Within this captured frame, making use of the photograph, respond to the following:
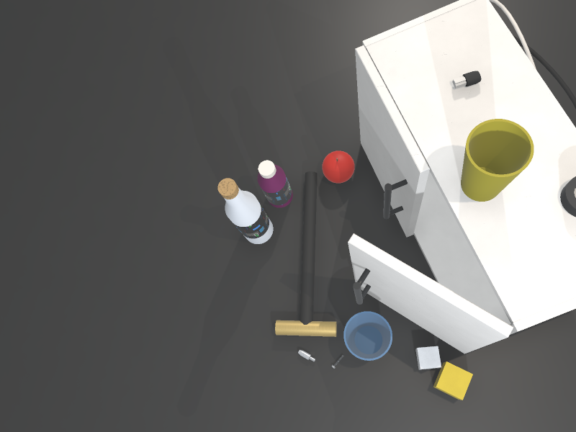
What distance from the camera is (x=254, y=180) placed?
1.05 m

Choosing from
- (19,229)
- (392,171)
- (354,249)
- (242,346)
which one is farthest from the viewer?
(19,229)

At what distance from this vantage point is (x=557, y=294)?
1.941 ft

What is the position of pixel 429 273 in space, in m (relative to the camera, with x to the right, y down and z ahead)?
(0.261, 0.107, 0.930)

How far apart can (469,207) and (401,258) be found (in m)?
0.32

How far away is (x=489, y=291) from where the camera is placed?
2.926 feet

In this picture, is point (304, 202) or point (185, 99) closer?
point (304, 202)

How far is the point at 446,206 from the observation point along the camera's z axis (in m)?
0.95

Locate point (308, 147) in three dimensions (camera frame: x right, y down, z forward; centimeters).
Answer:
(4.3, -14.2, 105.2)

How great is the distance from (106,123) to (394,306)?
756 mm

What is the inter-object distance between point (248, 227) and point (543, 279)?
1.581 ft

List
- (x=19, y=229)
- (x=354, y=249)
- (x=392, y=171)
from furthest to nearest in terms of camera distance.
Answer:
(x=19, y=229) > (x=392, y=171) > (x=354, y=249)

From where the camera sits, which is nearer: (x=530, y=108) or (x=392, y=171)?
(x=530, y=108)

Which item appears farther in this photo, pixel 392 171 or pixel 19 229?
pixel 19 229

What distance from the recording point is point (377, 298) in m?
0.91

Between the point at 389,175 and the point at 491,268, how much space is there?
0.30 metres

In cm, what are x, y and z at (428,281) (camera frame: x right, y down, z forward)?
(17.3, 8.0, 62.1)

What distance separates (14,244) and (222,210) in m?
0.47

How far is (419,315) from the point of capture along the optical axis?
0.81 metres

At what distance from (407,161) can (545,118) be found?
18.4 cm

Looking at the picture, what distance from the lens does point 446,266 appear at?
3.013ft

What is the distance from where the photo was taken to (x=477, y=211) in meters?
0.64

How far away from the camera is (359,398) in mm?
881
